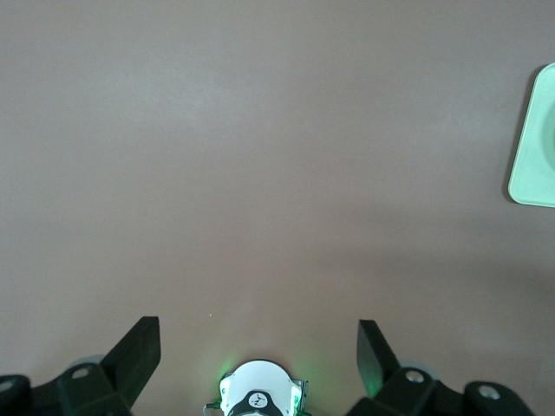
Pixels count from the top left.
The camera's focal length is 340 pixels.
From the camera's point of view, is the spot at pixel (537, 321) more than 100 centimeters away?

No

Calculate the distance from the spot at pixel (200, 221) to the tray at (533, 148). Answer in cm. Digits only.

68.0

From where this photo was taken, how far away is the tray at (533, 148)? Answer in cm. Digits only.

65.0

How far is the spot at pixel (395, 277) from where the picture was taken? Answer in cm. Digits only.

71.6

